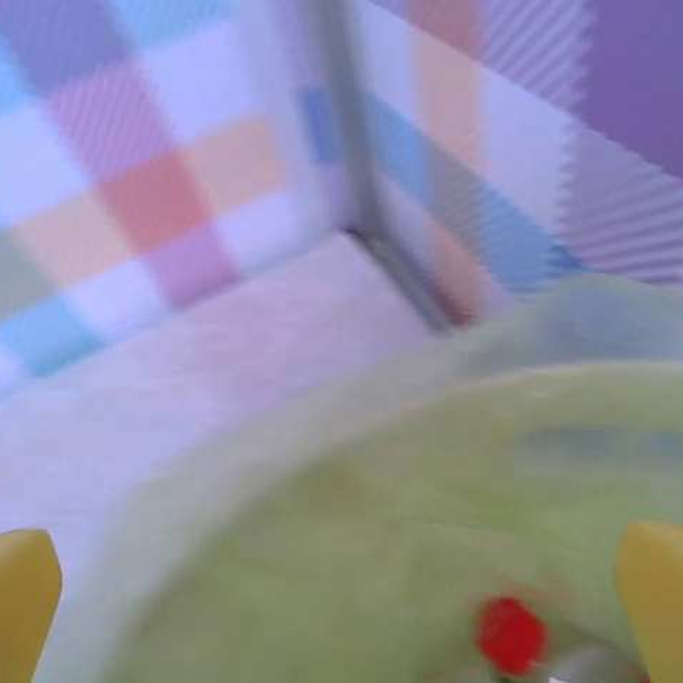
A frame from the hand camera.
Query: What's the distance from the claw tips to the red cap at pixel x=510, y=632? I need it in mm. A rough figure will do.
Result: 209 millimeters
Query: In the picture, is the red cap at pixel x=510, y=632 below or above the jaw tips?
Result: below
